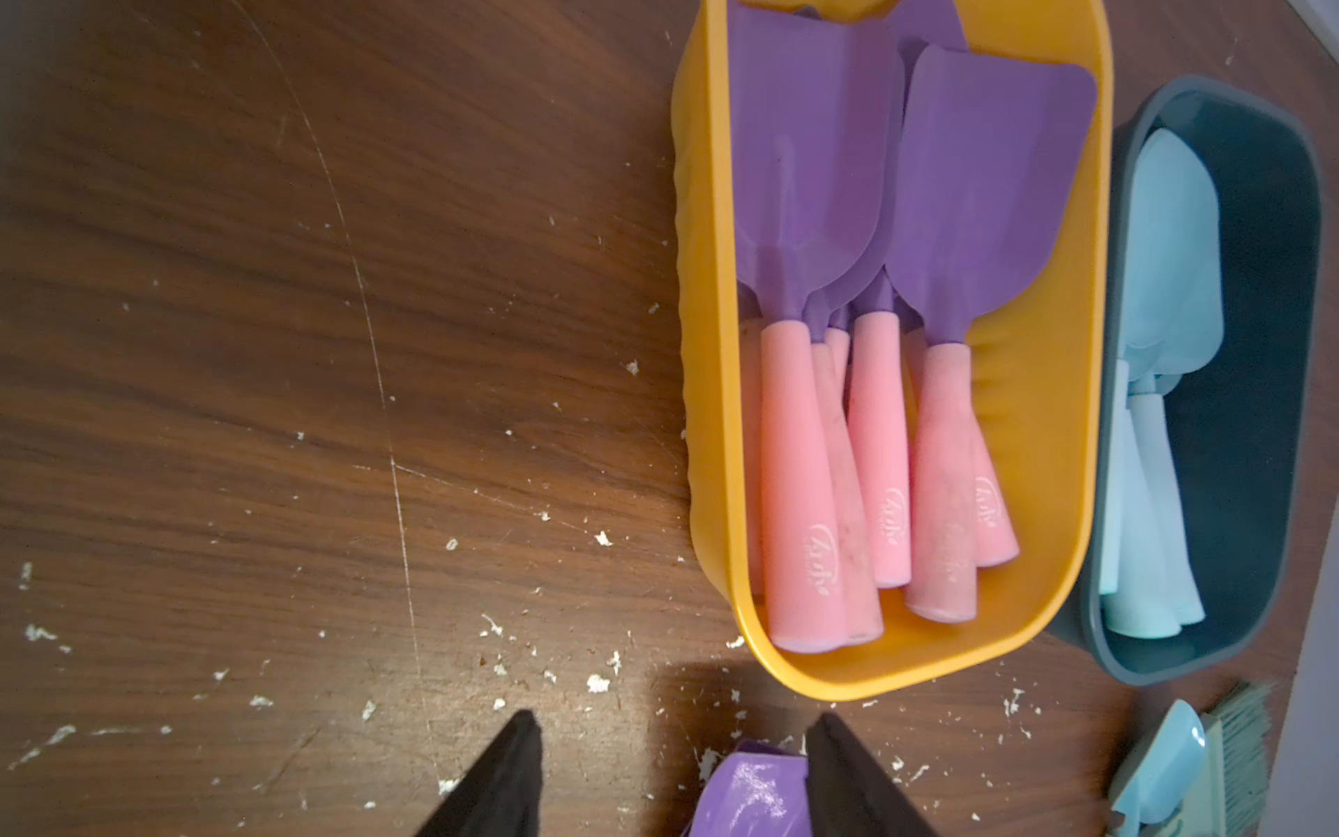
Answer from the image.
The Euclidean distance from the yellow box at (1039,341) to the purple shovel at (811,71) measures 5.4 inches.
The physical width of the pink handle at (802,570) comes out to 1.0 inches.
